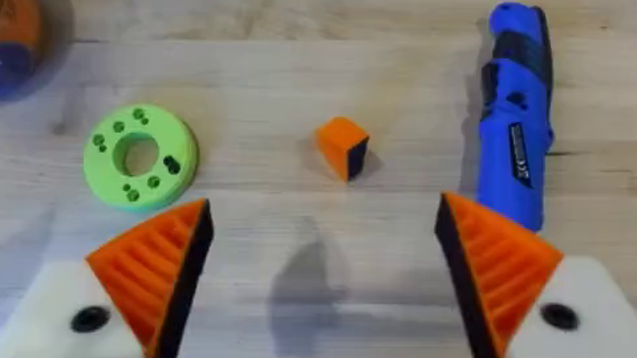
<question>I need to know if the point at 32,142 is closer than 90 centimetres to the camera.</question>
<answer>Yes.</answer>
<question>What is the direct line distance between the point at 307,291 and the point at 552,194 in cm? No need to be exact. Write numbers in words.</question>
<answer>Twenty-one centimetres.</answer>
<question>Can you measure the point at 381,157 to the point at 573,131 in cm? No need to be exact. Write numbers in words.</question>
<answer>Sixteen centimetres.</answer>
<question>I need to know: is the point at 552,194 over 23 centimetres from the camera?</question>
<answer>Yes.</answer>
<question>Checking: how far is the point at 487,157 from my camera right now in cm? No need to be exact. Write numbers in words.</question>
<answer>Thirty-seven centimetres.</answer>
<question>At what distance from the camera does the point at 435,89 appear in cm? No need to be exact. Write numbers in words.</question>
<answer>Forty-one centimetres.</answer>
<question>Range to the point at 573,131 in cm? No need to be exact. Write numbers in words.</question>
<answer>Forty centimetres.</answer>
